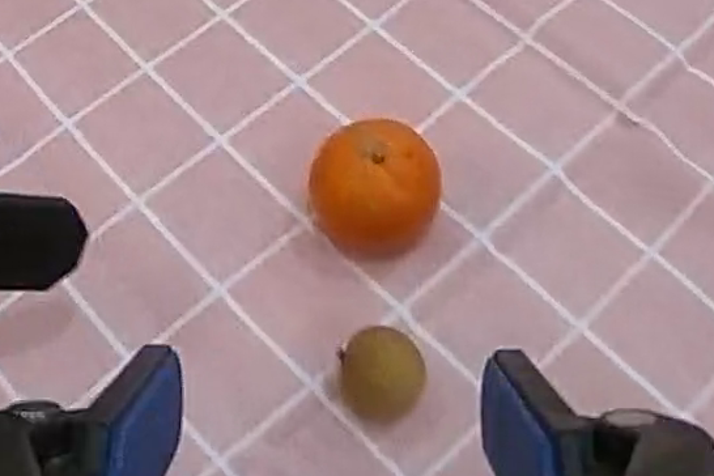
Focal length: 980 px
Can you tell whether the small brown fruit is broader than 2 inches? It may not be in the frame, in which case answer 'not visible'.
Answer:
No
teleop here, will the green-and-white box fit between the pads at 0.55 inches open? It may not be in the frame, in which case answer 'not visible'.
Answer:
not visible
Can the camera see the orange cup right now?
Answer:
No
